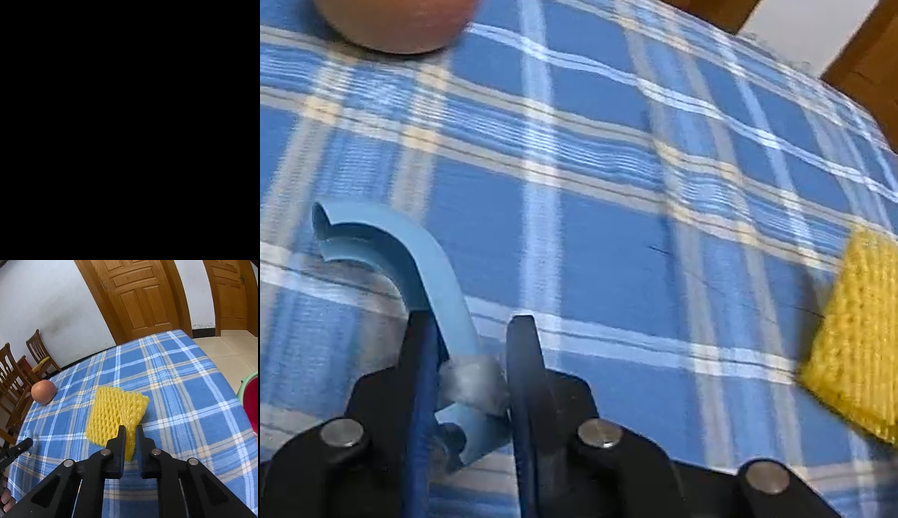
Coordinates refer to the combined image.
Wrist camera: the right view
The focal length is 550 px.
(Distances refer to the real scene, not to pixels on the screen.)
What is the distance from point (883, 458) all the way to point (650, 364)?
0.14 m

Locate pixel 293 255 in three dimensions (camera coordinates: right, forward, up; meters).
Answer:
(-0.082, 0.142, -0.001)

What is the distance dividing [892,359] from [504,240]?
18.7 cm

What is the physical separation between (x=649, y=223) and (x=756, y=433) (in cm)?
9.3

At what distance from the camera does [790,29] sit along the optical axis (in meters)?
1.50

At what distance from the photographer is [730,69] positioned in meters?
0.34

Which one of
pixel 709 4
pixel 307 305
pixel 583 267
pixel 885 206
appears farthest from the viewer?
pixel 709 4

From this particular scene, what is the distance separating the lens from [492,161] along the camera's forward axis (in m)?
0.20

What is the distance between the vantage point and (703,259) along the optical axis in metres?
0.22

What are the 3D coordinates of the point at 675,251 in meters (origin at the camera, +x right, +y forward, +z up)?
(0.039, 0.217, 0.002)

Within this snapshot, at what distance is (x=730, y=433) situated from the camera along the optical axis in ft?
0.59

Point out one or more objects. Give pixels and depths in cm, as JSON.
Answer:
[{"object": "curved light-blue plastic strip", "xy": [397, 251], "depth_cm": 12.7}]

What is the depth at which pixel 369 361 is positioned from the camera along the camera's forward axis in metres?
0.14

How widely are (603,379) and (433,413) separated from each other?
83mm

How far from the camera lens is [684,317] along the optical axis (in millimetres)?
200

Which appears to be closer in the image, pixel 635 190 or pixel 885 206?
pixel 635 190

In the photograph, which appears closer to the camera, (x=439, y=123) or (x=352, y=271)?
(x=352, y=271)

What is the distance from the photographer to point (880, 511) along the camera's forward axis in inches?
7.69
